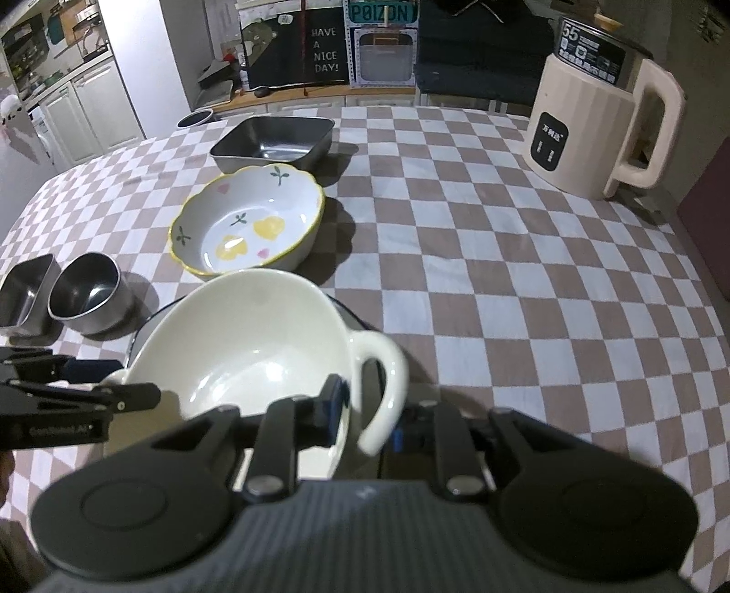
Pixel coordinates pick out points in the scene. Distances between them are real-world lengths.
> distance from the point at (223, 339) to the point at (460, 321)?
about 17.1 cm
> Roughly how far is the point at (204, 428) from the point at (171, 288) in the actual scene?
about 25.7 cm
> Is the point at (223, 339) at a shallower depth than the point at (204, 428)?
no
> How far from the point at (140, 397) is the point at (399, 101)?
about 199.2 cm
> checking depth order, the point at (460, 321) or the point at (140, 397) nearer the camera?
the point at (140, 397)
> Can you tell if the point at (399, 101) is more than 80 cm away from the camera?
yes
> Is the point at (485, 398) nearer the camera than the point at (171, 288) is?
yes
